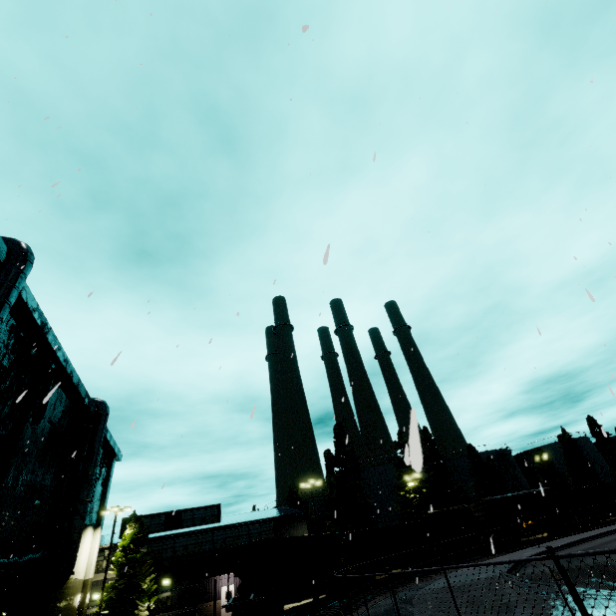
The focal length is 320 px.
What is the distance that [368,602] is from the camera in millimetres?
20851

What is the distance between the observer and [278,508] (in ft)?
152

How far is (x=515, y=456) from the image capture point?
70.3m

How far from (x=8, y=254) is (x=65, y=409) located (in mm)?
14050

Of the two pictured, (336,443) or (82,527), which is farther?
(336,443)

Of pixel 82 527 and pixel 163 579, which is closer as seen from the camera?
pixel 82 527

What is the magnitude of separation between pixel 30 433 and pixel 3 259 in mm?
9945

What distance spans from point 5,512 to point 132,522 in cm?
1770

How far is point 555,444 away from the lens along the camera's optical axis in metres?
66.4

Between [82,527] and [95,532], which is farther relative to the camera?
[95,532]

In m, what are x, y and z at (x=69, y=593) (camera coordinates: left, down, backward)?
(18.62, 22.31, -24.91)

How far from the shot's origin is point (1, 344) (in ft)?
51.9

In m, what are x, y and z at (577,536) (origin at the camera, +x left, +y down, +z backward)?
(-27.81, 23.59, -32.85)

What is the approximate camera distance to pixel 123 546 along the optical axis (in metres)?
29.4

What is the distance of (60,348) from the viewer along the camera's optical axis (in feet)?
65.2

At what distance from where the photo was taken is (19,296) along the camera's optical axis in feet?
51.4

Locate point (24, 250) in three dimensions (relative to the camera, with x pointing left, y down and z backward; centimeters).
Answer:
(1286, -260, -1449)

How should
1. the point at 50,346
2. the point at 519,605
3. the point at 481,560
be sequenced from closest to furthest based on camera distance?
1. the point at 519,605
2. the point at 50,346
3. the point at 481,560

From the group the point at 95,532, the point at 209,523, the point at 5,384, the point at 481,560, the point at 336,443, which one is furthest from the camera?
the point at 336,443

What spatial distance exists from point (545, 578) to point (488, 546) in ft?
78.7

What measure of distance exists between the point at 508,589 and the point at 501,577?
5.08 metres

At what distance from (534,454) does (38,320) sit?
281 feet

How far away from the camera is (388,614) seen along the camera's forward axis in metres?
16.3
